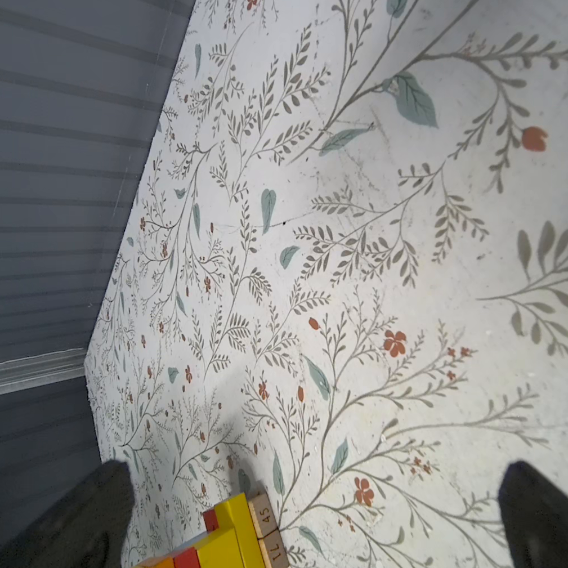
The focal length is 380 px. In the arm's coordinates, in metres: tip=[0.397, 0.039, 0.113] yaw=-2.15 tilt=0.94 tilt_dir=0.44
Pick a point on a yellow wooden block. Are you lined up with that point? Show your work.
Yellow wooden block: pixel (218, 549)
Spot straight below the gripper: (492, 386)
Error right in the image ≈ -0.175 m
Error up in the image ≈ -0.144 m
Image right, in the arm's axes = (cos(yaw), sin(yaw)) = (cos(-2.15), sin(-2.15)) = (-0.547, -0.837)
Image up, in the arm's axes = (-sin(yaw), cos(yaw)) = (0.837, -0.547)
Move = error right × image right + error up × image up = -0.175 × (-0.547, -0.837) + (-0.144) × (0.837, -0.547) = (-0.025, 0.225) m
Target = tip + move = (0.397, 0.039) + (-0.025, 0.225) = (0.372, 0.264) m
Length of the move = √((-0.025)² + 0.225²) = 0.226 m
Lined up (within 0.02 m)? 0.226 ≥ 0.02, so no
